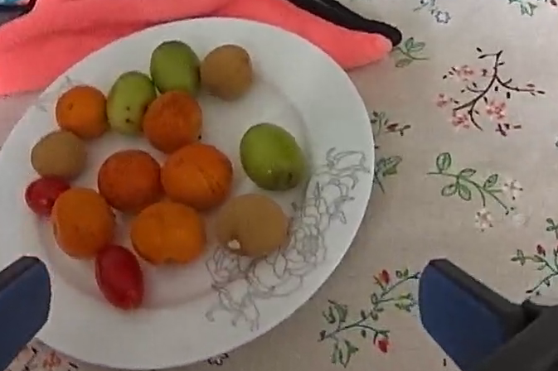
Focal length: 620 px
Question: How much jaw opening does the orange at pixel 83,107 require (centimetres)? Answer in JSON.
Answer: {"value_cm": 2.8}

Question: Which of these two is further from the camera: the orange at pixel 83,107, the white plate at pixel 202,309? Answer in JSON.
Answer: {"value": "orange"}

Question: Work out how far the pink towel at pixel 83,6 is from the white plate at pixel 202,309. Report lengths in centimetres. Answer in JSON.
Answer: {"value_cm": 20.8}

